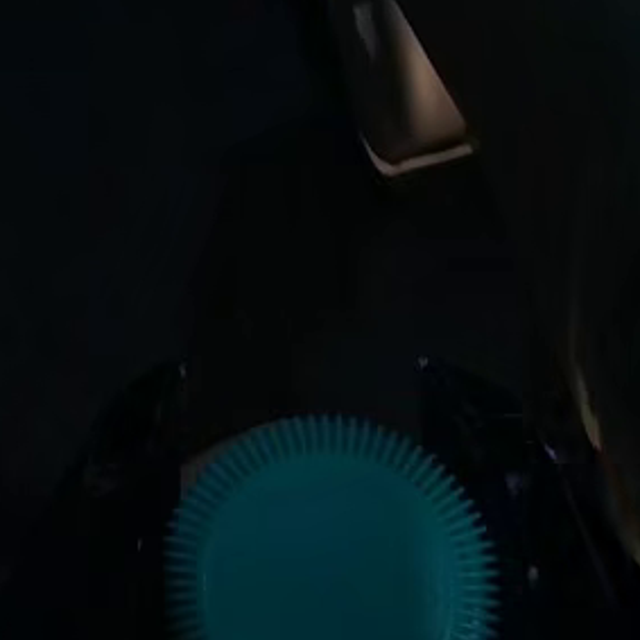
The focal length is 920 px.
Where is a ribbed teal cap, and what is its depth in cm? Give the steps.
Position in the image: (333, 598)
Edge pixels: (168, 597), (494, 597)
Span in pixels = 494 - 168 = 326 px
True span: about 2.8 cm
Distance = focal length * true span / span in pixels = 920 * 2.8 / 326 = 7.9 cm
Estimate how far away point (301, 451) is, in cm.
8.3
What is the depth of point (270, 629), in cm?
7.9
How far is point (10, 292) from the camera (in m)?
0.596
